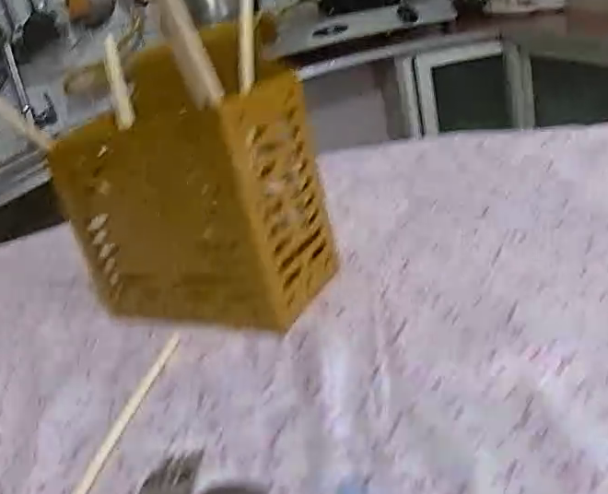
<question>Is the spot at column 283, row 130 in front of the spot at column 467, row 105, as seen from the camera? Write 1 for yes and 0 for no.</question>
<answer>1</answer>
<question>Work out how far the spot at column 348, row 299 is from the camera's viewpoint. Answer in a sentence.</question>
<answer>The spot at column 348, row 299 appears at a camera distance of 32.6 centimeters.</answer>
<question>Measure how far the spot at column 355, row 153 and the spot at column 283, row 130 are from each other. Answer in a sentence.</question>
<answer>A straight line from the spot at column 355, row 153 to the spot at column 283, row 130 would be 27.2 centimeters long.</answer>
